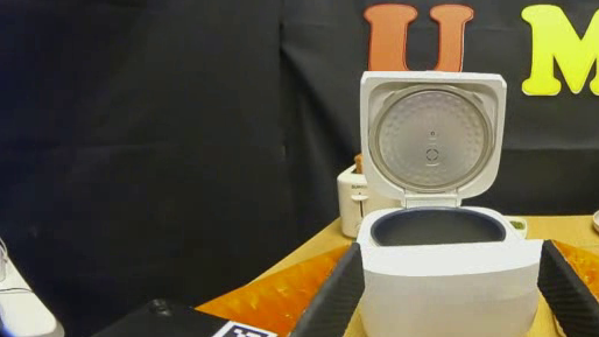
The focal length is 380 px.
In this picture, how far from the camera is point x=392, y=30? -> 96.5 cm
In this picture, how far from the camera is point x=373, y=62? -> 100.7 cm
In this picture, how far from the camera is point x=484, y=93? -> 49.3 cm
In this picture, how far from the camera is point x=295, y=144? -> 115.1 cm
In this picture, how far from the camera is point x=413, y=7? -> 92.6 cm
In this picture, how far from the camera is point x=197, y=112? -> 94.0 cm
